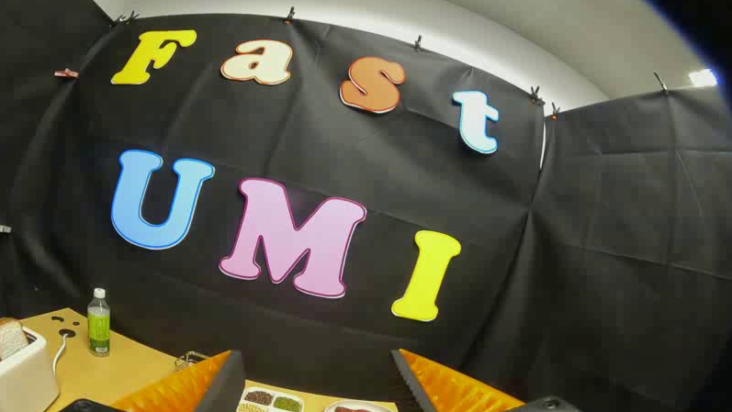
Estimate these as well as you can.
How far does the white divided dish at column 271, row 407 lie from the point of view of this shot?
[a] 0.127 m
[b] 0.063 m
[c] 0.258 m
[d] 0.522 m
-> [d]
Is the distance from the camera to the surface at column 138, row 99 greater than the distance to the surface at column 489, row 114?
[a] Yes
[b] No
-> [b]
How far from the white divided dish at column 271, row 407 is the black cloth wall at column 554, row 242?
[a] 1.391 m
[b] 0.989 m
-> [b]
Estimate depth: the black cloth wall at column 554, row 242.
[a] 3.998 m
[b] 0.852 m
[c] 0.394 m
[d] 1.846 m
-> [b]
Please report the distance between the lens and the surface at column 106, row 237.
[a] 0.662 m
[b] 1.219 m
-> [a]
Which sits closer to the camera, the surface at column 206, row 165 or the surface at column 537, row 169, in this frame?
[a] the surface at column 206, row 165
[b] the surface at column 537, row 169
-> [a]
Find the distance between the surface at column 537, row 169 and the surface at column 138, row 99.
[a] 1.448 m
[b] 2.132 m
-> [a]
